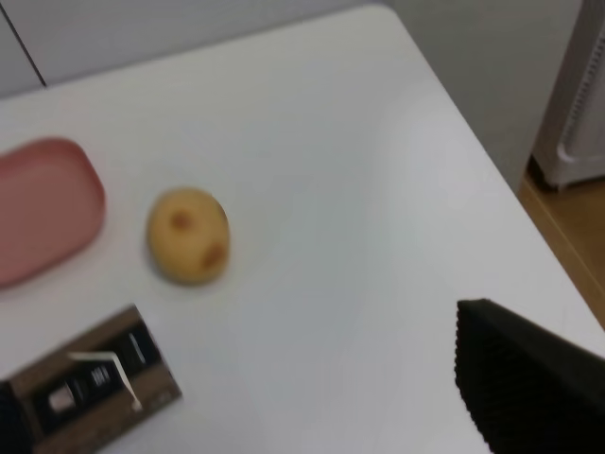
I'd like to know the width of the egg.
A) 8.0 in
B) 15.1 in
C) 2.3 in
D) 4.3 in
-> C) 2.3 in
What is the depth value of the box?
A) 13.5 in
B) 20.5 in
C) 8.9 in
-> A) 13.5 in
